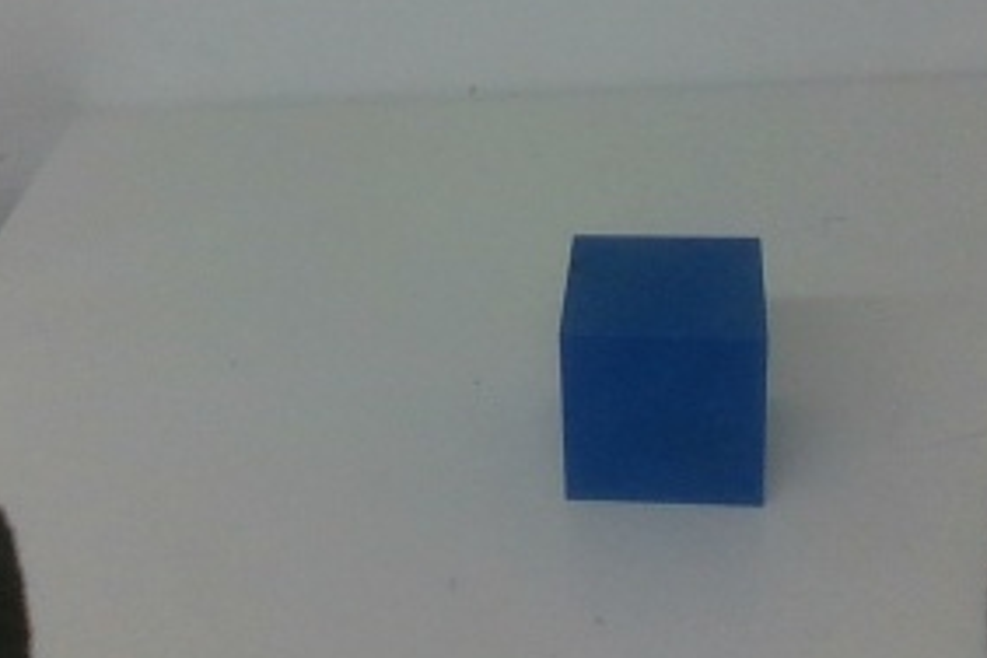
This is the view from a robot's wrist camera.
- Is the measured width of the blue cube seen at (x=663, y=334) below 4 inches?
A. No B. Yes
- B
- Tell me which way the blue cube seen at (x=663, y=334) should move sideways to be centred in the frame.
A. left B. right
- A
